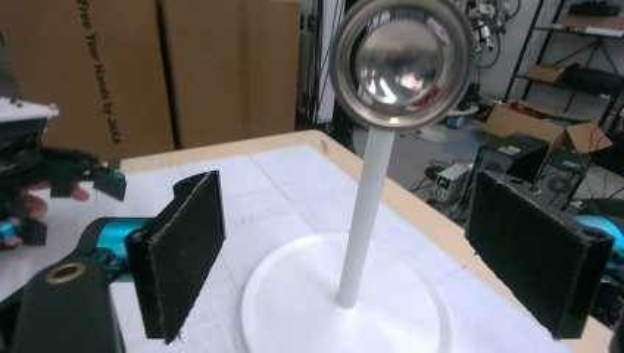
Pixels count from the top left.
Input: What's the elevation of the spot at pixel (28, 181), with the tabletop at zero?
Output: It's 9.4 centimetres up.
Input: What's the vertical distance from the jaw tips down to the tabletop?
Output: I'd estimate 21.3 centimetres.
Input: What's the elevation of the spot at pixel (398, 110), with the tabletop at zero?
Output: Its height is 21.5 centimetres.
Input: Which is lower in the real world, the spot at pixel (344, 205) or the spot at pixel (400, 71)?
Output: It's the spot at pixel (344, 205).
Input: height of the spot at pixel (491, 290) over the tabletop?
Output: It's 0.0 centimetres up.
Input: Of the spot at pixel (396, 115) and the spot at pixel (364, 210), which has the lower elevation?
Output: It's the spot at pixel (364, 210).
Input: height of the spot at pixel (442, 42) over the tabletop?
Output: Its height is 25.7 centimetres.
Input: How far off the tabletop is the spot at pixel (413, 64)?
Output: Its height is 24.3 centimetres.
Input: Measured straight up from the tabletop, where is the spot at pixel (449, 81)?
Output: Its height is 23.7 centimetres.
